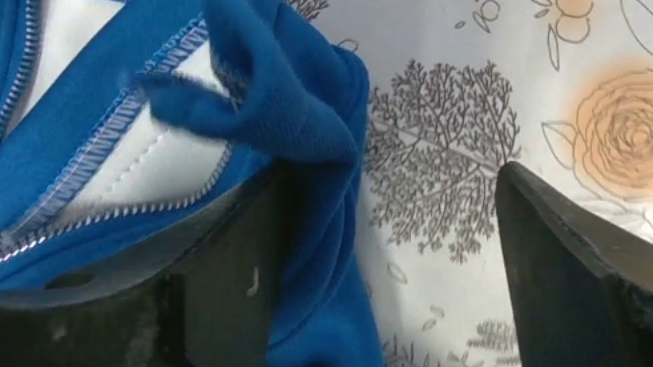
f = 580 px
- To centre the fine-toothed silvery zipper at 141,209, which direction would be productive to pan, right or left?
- left
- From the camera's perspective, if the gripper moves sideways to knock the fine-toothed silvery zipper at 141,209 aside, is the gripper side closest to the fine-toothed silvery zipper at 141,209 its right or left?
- left
